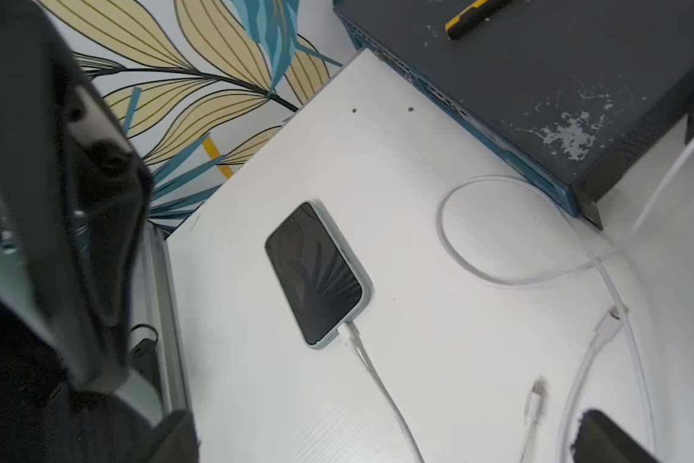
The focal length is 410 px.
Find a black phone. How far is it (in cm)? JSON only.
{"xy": [318, 274], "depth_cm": 40.2}
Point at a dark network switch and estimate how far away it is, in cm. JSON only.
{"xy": [629, 29], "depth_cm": 31.2}
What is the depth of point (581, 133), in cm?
29.5
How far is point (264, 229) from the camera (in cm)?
49.2
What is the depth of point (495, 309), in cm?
31.2
